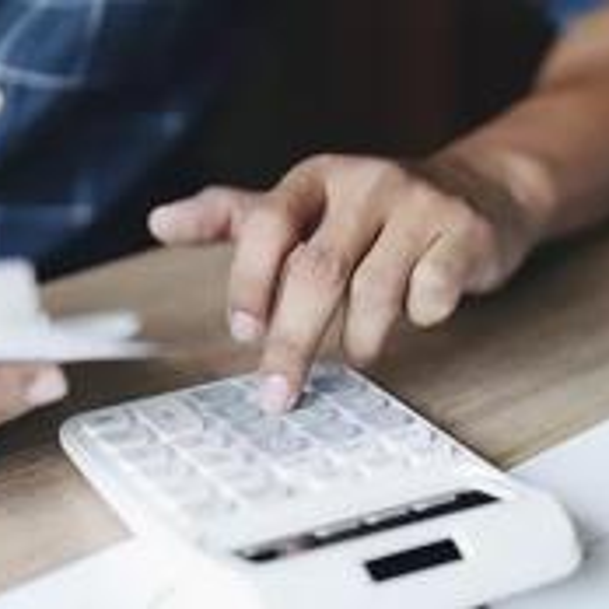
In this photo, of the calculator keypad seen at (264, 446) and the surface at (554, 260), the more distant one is the surface at (554, 260).
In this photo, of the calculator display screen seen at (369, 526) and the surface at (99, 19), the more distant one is the surface at (99, 19).
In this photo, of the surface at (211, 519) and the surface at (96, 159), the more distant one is the surface at (96, 159).
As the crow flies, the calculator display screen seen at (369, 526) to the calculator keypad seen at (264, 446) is 6.5 cm.
